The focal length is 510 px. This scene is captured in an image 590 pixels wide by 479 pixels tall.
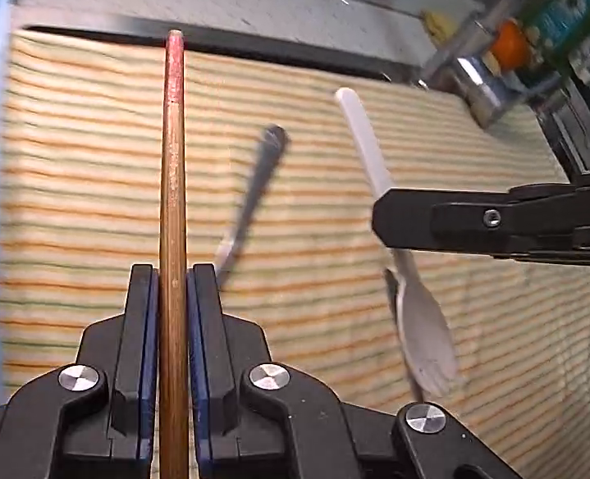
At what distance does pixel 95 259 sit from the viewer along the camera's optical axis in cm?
21.5

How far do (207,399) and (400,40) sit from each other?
0.53m

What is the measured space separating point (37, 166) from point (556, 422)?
382 mm

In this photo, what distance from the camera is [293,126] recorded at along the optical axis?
12.51 inches

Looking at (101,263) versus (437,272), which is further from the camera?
(437,272)

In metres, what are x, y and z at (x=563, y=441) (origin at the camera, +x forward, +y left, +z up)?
(0.321, -0.208, -0.156)

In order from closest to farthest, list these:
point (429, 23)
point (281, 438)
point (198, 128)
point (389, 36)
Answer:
1. point (281, 438)
2. point (198, 128)
3. point (389, 36)
4. point (429, 23)

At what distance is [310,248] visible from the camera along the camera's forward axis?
0.28 meters

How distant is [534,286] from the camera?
0.38 m

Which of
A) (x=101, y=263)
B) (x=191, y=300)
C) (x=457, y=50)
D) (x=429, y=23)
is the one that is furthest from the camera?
(x=429, y=23)

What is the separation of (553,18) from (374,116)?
437 mm

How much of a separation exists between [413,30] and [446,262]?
0.34 meters

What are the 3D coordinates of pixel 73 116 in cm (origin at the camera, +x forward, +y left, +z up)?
(23.9, 11.4, 6.2)

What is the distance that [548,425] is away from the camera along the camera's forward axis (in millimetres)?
320

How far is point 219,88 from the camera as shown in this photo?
299 millimetres

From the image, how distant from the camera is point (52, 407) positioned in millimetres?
72

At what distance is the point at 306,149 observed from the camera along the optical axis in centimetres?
31.6

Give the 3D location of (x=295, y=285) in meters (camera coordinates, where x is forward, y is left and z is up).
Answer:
(0.267, 0.000, -0.024)

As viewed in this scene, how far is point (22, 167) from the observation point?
21.2cm

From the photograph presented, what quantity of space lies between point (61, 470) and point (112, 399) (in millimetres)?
16

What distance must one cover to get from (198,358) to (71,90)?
20.9 centimetres

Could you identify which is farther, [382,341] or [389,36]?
[389,36]

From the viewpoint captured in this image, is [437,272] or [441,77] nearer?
[437,272]
